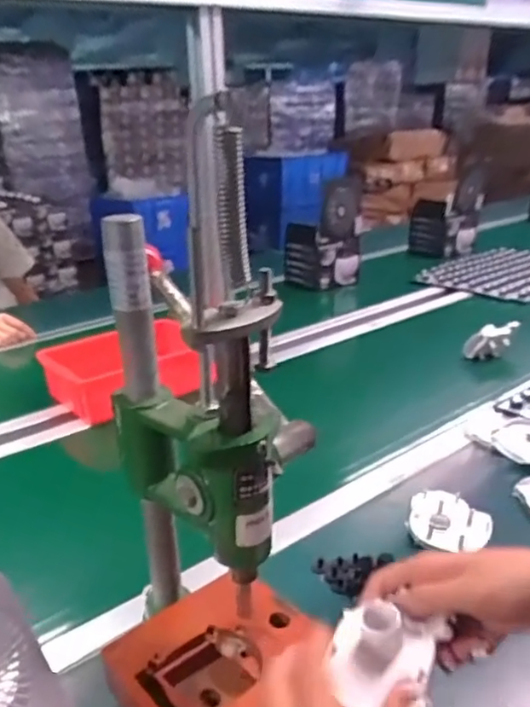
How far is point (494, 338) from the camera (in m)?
1.075
